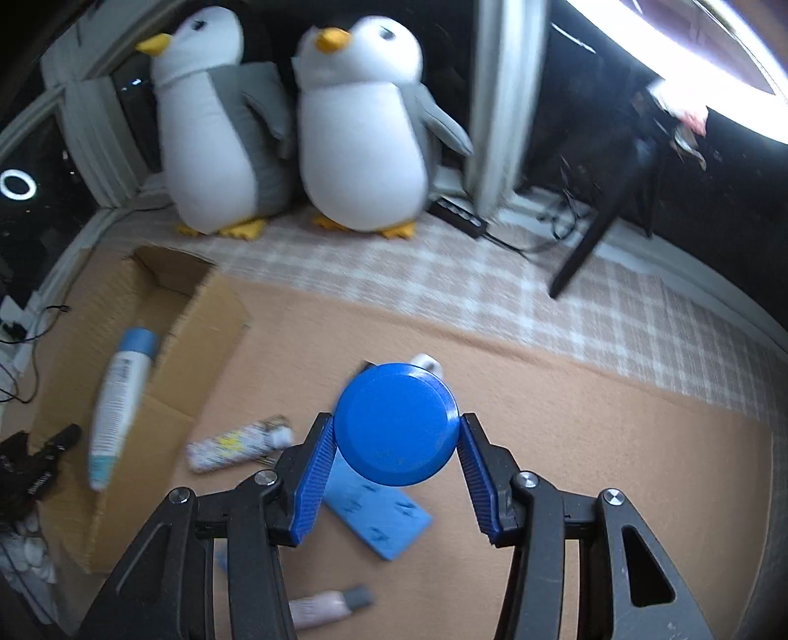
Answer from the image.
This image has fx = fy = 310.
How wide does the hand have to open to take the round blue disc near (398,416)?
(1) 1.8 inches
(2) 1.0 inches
1
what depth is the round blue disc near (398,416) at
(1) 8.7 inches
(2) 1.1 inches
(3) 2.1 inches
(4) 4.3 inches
4
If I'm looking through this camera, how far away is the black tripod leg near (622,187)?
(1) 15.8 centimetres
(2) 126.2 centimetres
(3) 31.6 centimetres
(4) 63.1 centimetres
1
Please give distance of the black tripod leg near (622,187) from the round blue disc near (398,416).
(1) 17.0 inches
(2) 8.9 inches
2
